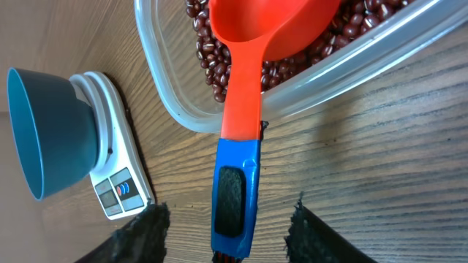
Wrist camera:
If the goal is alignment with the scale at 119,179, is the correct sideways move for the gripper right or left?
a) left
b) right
a)

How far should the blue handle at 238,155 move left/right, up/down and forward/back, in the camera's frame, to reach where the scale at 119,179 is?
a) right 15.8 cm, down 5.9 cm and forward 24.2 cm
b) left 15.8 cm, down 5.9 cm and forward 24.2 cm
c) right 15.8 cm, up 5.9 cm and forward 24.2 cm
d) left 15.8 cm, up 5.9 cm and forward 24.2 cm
b)

